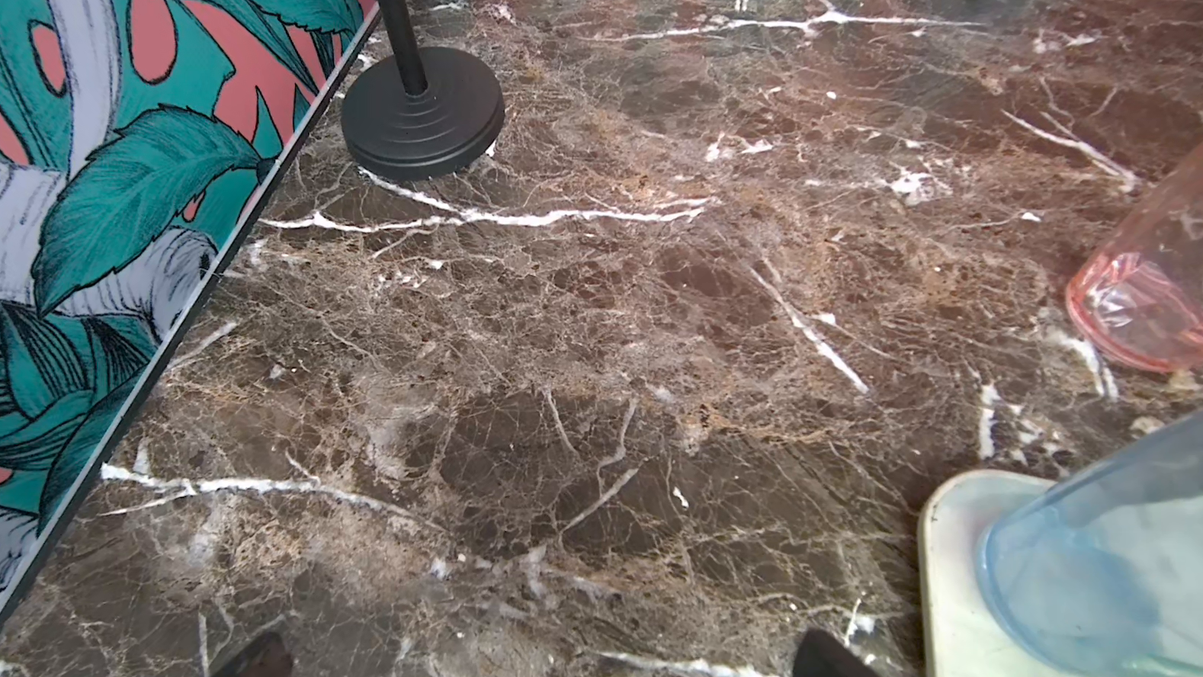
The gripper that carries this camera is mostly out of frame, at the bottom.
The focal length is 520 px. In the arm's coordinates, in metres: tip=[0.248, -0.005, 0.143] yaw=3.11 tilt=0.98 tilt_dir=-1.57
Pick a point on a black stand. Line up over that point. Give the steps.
Black stand: pixel (421, 118)
Where the gripper would land: (546, 671)
Gap right in the image ~ -0.078 m
Gap up in the image ~ 0.300 m
Image right, in the arm's axes = (cos(yaw), sin(yaw)) = (cos(3.11), sin(3.11)) = (-1.000, 0.032)
Image up, in the arm's axes = (-sin(yaw), cos(yaw)) = (-0.032, -1.000)
Move = gap right * image right + gap up * image up = -0.078 * (-1.000, 0.032) + 0.300 * (-0.032, -1.000) = (0.068, -0.302) m
New position = tip + move = (0.248, -0.005) + (0.068, -0.302) = (0.316, -0.307) m
Length of the move = sqrt(0.068**2 + (-0.302)**2) = 0.310 m
Lined up to begin with (within 0.02 m)? 0.310 >= 0.02, so no
